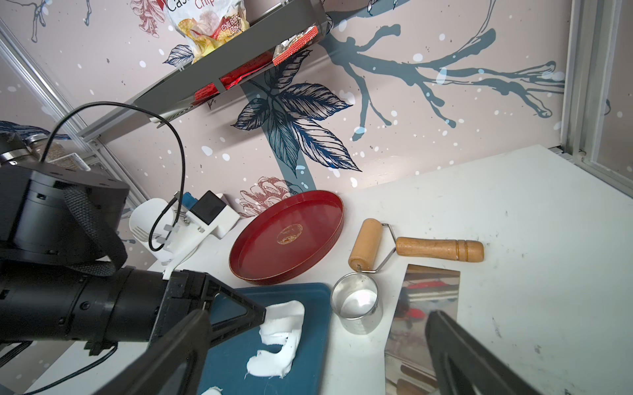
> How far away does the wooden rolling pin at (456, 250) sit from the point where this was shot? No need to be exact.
I'd say 0.31 m.
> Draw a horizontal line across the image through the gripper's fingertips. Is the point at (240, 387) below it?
Yes.
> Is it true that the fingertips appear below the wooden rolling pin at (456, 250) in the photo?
Yes.
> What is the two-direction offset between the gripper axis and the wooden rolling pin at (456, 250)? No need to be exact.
The gripper should go 0.19 m right and 0.12 m down.
